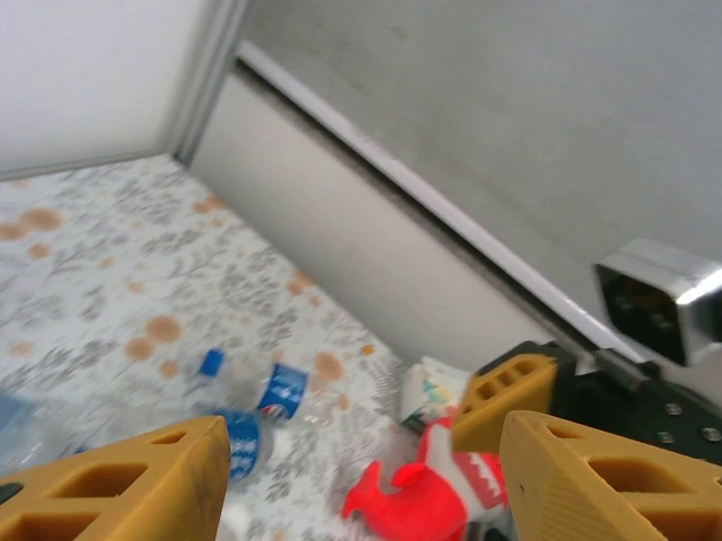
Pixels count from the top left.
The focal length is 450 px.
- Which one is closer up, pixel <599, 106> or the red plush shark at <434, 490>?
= red plush shark at <434, 490>
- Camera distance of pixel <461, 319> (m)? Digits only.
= 0.783
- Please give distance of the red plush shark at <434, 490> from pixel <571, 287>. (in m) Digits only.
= 0.385
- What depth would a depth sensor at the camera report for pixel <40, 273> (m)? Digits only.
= 0.482
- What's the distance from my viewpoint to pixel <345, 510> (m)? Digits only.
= 0.457
